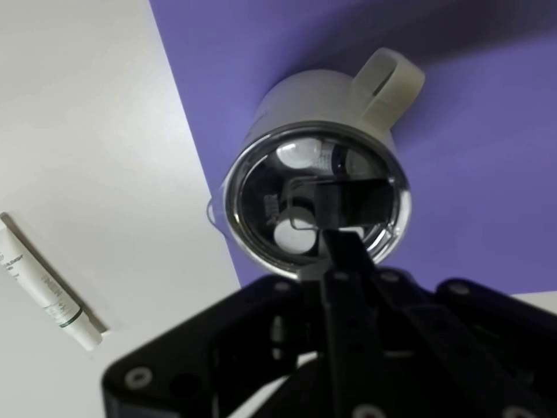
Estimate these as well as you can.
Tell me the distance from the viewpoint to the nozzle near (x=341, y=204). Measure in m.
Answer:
about 0.198 metres
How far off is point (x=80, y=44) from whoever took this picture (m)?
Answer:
about 0.266 metres
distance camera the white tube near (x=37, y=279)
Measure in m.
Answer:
about 0.357 metres
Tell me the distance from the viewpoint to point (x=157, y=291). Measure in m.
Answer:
about 0.369 metres
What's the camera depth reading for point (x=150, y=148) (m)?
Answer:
about 0.299 metres
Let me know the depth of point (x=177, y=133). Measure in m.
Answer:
about 0.290 metres
